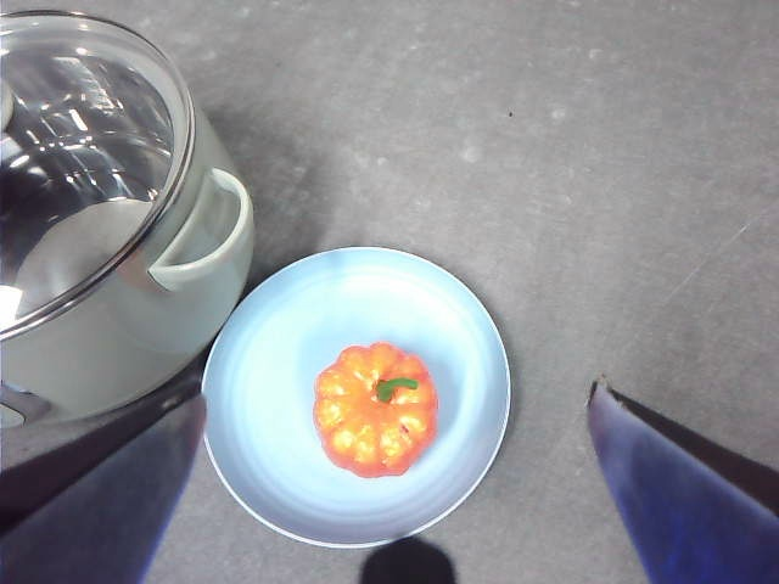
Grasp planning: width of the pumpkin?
72 millimetres
